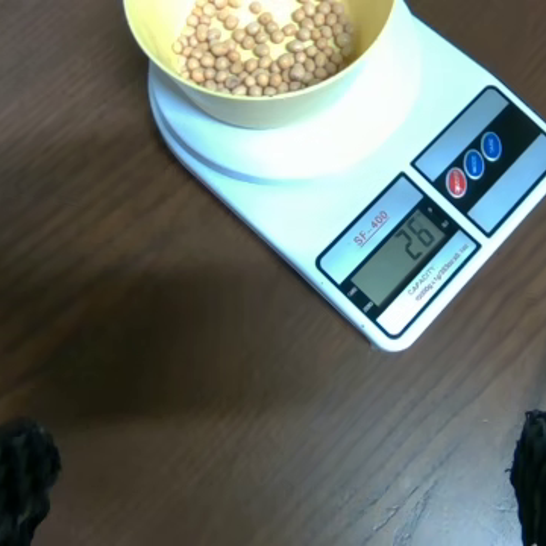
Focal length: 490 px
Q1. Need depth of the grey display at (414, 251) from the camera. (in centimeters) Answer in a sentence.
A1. The image puts the grey display at (414, 251) at a depth of 24.5 cm.

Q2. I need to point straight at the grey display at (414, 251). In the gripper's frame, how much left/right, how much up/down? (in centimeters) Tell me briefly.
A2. You'd move 6.4 cm to the right and 2.6 cm down.

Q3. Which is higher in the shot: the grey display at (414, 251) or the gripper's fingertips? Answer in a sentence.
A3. The grey display at (414, 251) is higher in the shot.

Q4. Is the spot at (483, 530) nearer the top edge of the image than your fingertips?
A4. No.

